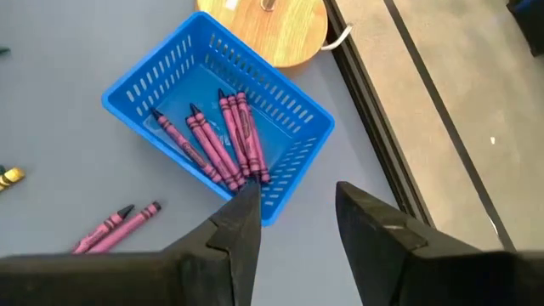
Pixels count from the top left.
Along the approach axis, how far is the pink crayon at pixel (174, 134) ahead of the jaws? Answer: 14.0 cm.
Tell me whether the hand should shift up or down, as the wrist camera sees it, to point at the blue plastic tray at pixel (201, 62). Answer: Shift up, then it points at the blue plastic tray.
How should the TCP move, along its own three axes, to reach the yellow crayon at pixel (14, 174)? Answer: In the tool frame, the offset from the fingertips to the yellow crayon at pixel (14, 174) is 20.3 cm left, 3.2 cm down and 9.0 cm forward.
